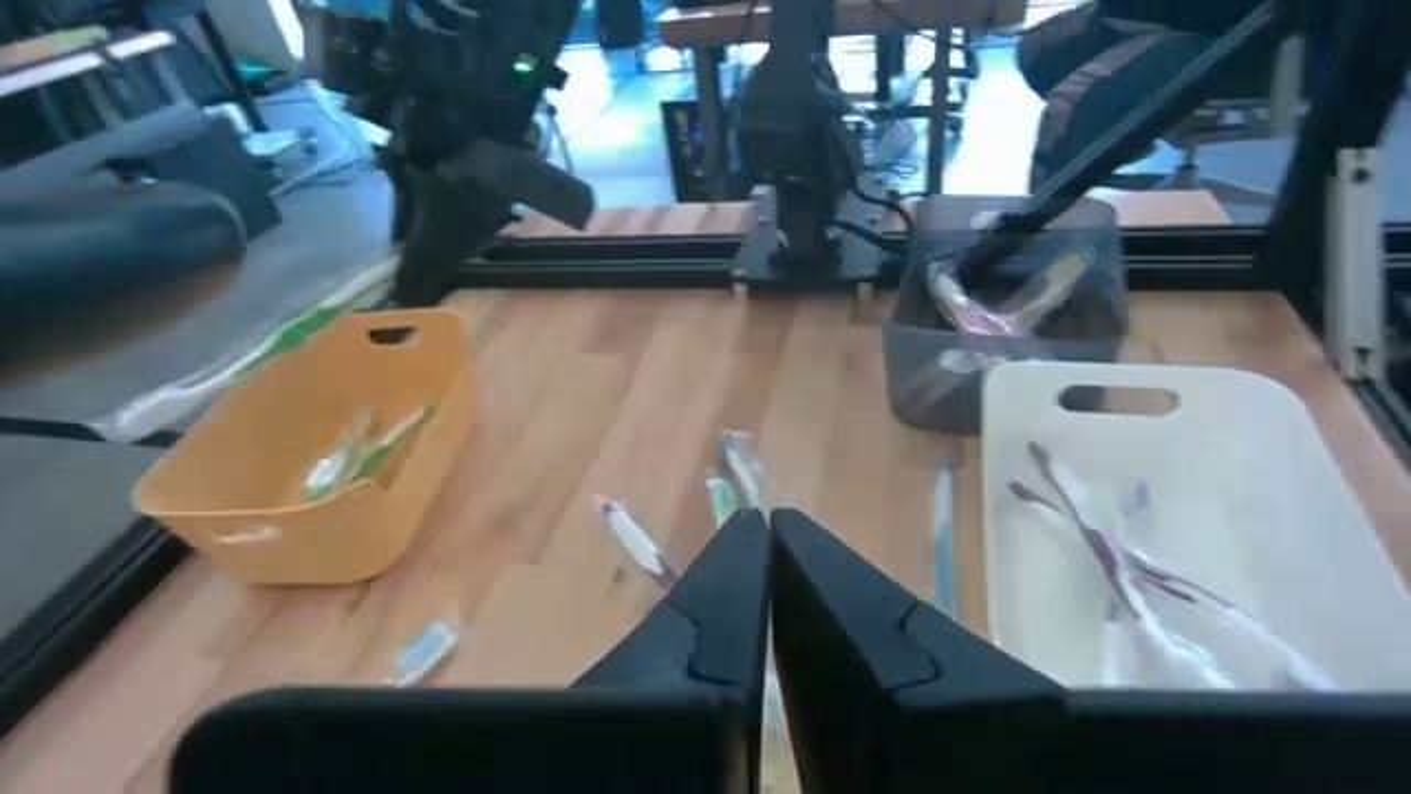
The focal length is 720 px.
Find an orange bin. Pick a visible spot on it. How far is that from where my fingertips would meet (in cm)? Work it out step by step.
Where the fingertips would meet: at (776, 528), depth ≈ 11.0 cm
Orange bin: at (384, 362), depth ≈ 54.3 cm
Ahead = object depth - fingertip depth = 54.3 - 11.0 = 43.3 cm
Right of the fingertips ≈ -25.8 cm
Down from the fingertips ≈ -5.0 cm
Total distance = √(ahead² + right² + down²) = √(43.3² + (-25.8)² + (-5.0)²) = 50.7 cm
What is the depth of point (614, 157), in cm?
341.3
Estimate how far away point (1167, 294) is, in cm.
55.3
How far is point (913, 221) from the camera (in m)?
0.585
